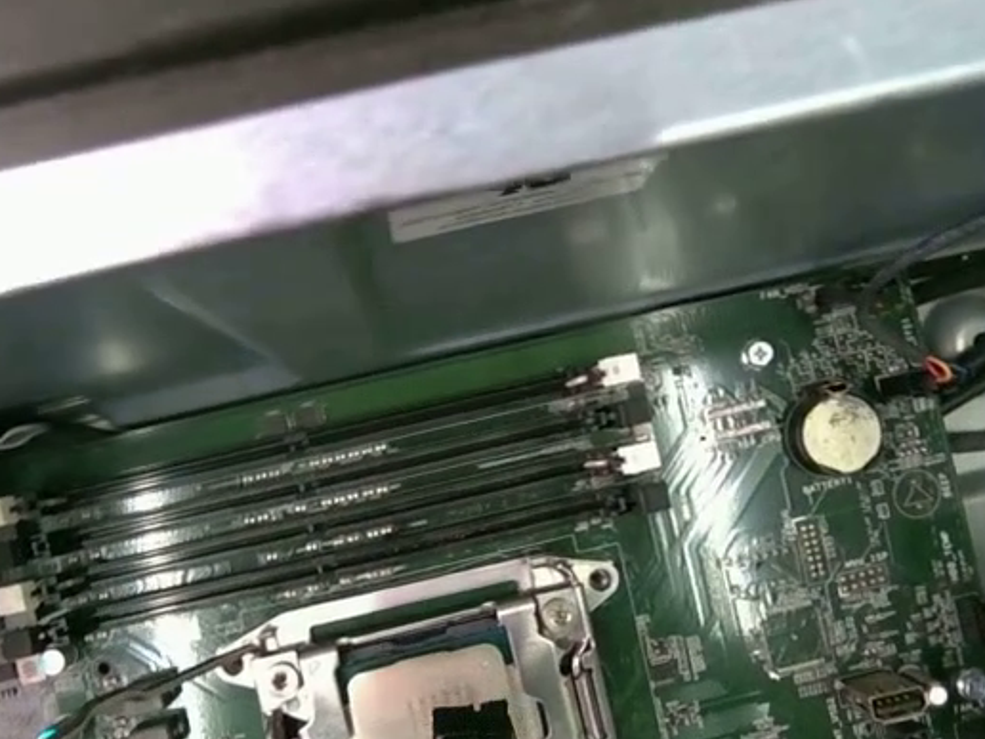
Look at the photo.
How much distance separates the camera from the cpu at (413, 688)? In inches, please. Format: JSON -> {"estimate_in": 7.1}
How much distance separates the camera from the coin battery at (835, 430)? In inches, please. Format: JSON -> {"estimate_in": 7.3}
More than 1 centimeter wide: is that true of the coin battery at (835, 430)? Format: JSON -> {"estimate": true}
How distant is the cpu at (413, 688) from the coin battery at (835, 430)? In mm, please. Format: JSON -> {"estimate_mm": 121}
